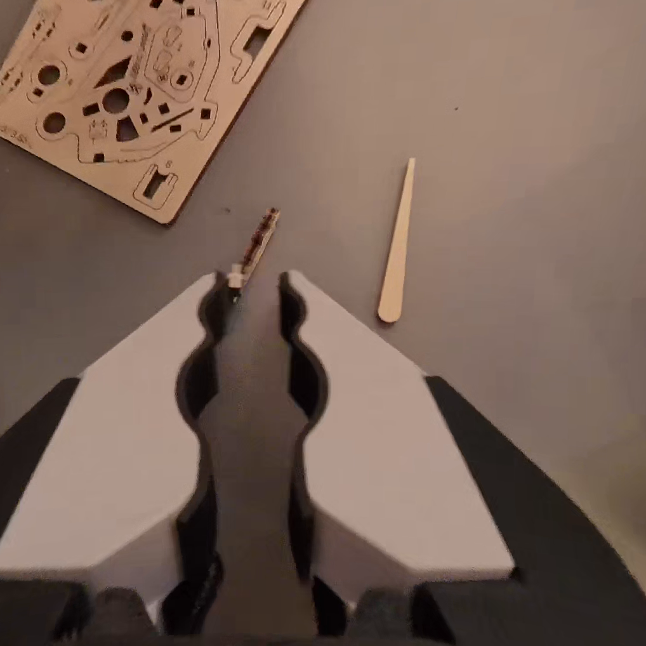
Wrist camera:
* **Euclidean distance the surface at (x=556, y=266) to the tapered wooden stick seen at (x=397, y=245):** 0.049 m
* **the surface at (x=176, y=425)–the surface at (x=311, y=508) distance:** 0.026 m
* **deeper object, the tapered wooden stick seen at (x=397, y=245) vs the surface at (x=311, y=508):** the tapered wooden stick seen at (x=397, y=245)
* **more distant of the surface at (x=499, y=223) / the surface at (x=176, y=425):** the surface at (x=499, y=223)
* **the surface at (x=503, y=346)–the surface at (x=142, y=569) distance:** 0.129 m
